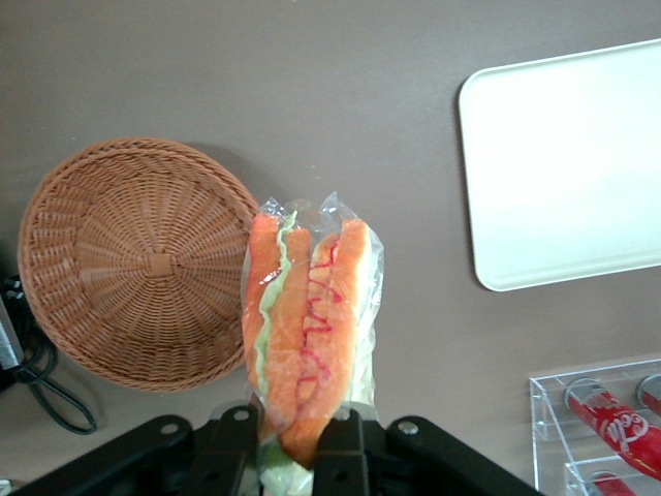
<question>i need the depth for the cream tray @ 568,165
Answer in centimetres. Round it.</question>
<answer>48 cm</answer>
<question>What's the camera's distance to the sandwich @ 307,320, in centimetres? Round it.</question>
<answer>13 cm</answer>
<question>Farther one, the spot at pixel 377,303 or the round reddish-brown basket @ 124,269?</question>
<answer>The round reddish-brown basket @ 124,269</answer>
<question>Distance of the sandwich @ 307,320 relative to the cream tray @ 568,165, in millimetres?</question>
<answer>476 mm</answer>
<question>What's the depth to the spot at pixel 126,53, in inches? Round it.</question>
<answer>18 in</answer>
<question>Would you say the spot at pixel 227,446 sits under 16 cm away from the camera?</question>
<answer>Yes</answer>
